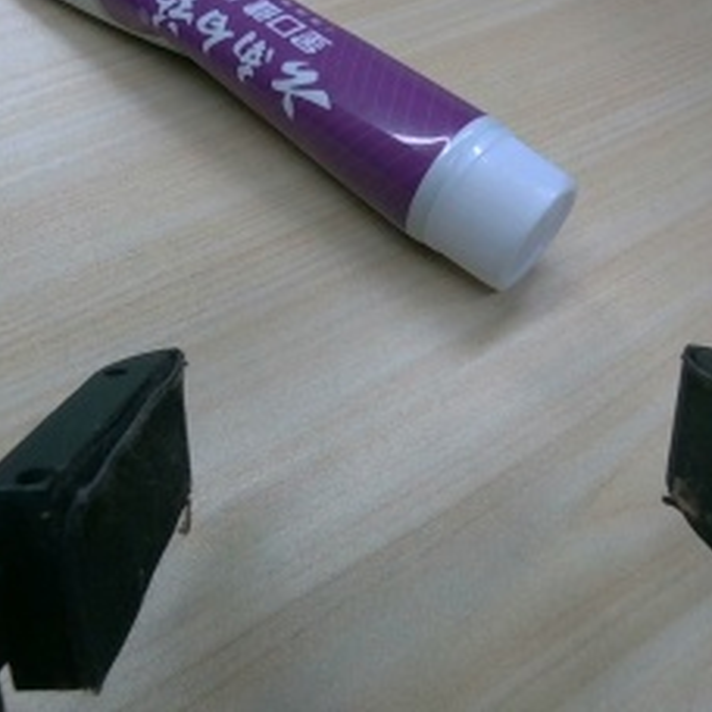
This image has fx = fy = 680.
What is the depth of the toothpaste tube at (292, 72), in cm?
14.7
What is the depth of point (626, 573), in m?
0.121
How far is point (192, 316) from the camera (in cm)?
14.1
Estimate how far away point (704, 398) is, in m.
0.087
